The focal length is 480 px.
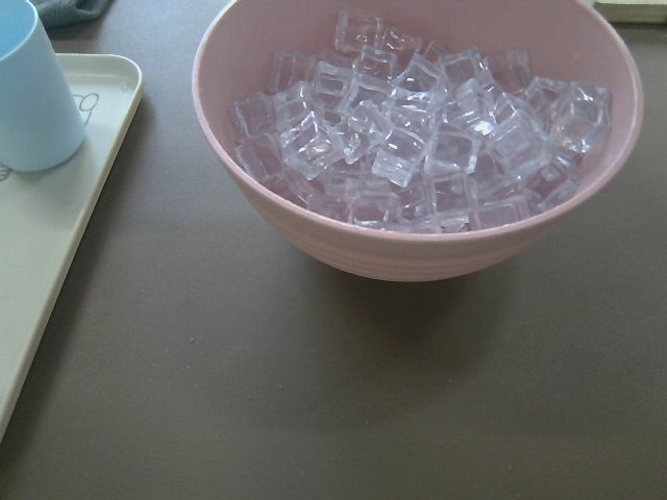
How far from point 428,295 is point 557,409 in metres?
0.082

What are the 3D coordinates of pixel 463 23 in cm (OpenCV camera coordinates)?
(7.4, -13.1, 27.7)

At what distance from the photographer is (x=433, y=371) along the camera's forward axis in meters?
0.241

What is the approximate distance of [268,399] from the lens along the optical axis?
0.234m

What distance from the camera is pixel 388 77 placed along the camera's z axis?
0.267m

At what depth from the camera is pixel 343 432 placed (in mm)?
226

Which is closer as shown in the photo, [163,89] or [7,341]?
[7,341]

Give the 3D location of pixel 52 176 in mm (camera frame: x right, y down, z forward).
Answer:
(-176, -48, 303)

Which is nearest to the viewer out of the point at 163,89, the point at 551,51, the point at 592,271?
the point at 551,51

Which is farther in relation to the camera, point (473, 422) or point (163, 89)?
point (163, 89)

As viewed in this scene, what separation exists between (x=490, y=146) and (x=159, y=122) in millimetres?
219

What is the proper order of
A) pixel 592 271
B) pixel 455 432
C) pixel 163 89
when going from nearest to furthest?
pixel 455 432, pixel 592 271, pixel 163 89

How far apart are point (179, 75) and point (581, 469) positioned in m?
0.346

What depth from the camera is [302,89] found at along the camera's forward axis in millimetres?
253

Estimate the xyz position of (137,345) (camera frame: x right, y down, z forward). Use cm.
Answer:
(-10.1, 4.7, 24.8)

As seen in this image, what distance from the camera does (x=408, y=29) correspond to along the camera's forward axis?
0.951 feet

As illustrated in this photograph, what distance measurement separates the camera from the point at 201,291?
264 millimetres

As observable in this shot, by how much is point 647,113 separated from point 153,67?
354 mm

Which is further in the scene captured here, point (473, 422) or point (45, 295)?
point (45, 295)

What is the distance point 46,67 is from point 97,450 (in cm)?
21.0

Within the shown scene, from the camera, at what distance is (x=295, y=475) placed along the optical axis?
0.217m

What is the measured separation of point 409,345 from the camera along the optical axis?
24.8cm

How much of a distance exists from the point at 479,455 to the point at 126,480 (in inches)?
6.27
